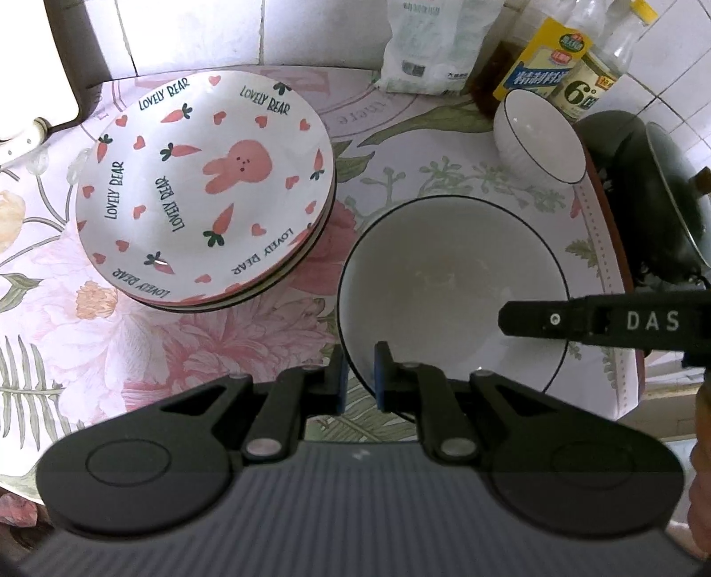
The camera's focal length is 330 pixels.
Operator: From the camera's point of view, is the white black-rimmed bowl at (449,284) or the white bag at (426,48) farther away? Answer in a sentence.
Robot: I think the white bag.
Operator: Is the spot at pixel (552,67) less than 19 inches from the camera? (Y/N)
Robot: Y
Operator: How much more remote from the camera is the spot at pixel (536,122) than the spot at pixel (212,314)? Use inches. Tell me briefly.
Robot: Approximately 3 inches.
Operator: What distance is there between the white bag at (426,48) and the white black-rimmed bowl at (449,284)? Use inches. Tell me briefly.
Robot: Looks like 9 inches.
Operator: Check whether the distance from the camera to the spot at pixel (318,164) is below 16 inches. (Y/N)
Robot: Y
